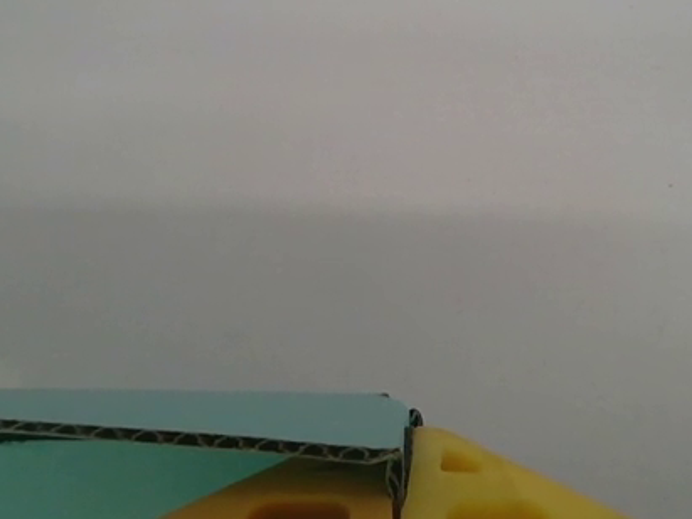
Q: Quick one: pixel column 172, row 17 nearer the lens than pixel column 374, row 290? Answer yes or no.
A: No
Q: Which of pixel column 295, row 386 and pixel column 127, row 24 is at the greater distance from the camera?
A: Pixel column 127, row 24
Q: How far apart, point to point, are pixel column 253, row 501 and pixel column 295, row 386 in mm?
A: 144 mm
